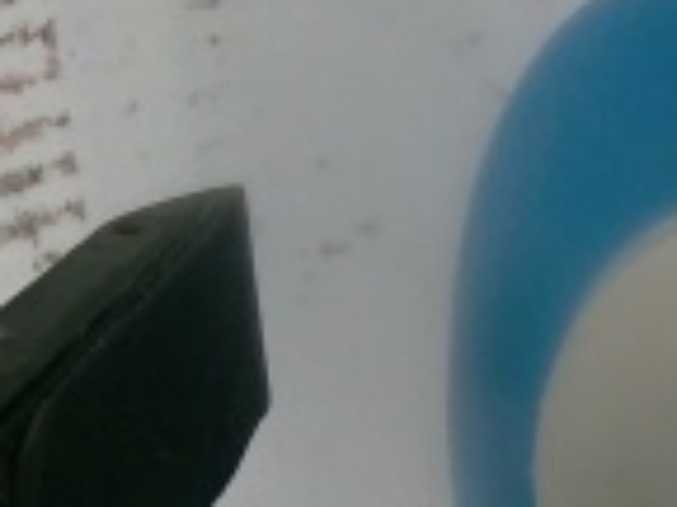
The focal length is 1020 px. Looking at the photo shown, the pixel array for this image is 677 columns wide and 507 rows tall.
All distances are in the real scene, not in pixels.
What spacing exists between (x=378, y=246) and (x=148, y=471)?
17.6 cm

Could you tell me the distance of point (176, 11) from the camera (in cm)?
26.1

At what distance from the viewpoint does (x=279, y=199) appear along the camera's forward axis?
261 mm

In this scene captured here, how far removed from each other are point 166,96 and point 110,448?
0.196 metres

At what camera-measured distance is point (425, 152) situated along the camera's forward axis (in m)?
0.250

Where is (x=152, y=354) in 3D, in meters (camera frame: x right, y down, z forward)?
(-0.013, 0.007, 0.083)

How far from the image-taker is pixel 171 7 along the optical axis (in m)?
0.262

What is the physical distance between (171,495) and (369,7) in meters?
0.181

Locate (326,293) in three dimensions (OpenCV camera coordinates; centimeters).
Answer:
(-0.2, 1.0, 26.2)

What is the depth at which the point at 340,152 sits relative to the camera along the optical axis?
25.6 centimetres

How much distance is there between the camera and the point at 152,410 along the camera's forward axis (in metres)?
0.083

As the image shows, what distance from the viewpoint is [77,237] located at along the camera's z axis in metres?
0.276

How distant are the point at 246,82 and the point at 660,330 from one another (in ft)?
0.704

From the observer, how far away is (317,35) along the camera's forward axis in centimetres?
25.3

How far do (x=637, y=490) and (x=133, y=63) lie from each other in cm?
22.9

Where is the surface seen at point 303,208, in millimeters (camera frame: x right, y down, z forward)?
(-8, -11, 260)

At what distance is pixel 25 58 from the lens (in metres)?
0.273
